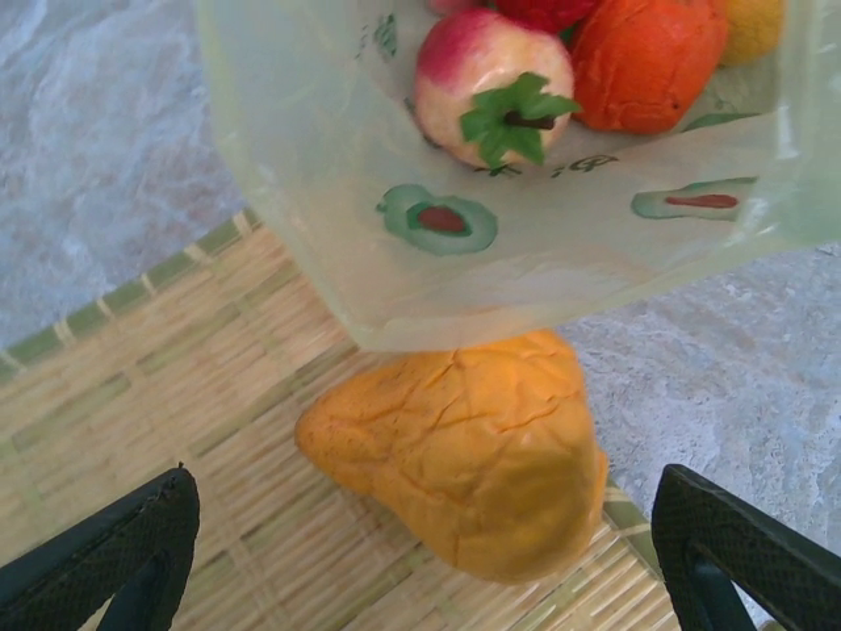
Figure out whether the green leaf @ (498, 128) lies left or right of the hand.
Right
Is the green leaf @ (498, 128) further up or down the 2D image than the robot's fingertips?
Up
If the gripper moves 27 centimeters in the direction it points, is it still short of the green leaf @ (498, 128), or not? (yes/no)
No
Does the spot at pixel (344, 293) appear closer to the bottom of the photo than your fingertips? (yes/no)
No
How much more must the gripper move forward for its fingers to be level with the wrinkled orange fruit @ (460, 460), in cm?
1.4 centimeters
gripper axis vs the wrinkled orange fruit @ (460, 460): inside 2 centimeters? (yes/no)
Yes
